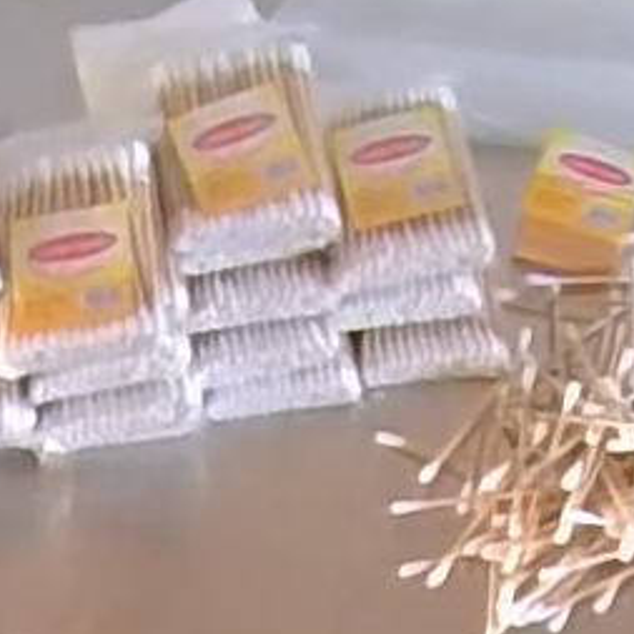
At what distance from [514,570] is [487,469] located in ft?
0.15

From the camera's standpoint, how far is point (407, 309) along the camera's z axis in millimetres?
534

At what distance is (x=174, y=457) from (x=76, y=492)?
3.8 cm

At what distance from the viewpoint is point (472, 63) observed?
0.62m

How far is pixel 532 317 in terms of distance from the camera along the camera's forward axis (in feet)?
1.83

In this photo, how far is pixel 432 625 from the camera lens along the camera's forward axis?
50.1 cm

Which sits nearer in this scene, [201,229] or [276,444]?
[201,229]

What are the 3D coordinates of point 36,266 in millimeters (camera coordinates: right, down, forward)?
(-90, -16, 479)

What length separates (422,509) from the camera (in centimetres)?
51.9

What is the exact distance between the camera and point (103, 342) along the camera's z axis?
0.47 metres

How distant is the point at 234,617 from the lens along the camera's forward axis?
505 mm

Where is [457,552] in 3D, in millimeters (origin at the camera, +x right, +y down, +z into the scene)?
(49, 82, 512)

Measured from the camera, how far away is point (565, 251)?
56.6 cm

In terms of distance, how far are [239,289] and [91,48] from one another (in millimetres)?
126

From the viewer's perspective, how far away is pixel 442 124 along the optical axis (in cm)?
53.1

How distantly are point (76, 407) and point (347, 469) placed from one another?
0.10 metres

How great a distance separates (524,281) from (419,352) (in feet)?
0.18

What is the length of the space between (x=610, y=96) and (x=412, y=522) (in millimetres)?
205

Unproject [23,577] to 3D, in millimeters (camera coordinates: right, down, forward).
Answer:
(-103, 92, 517)
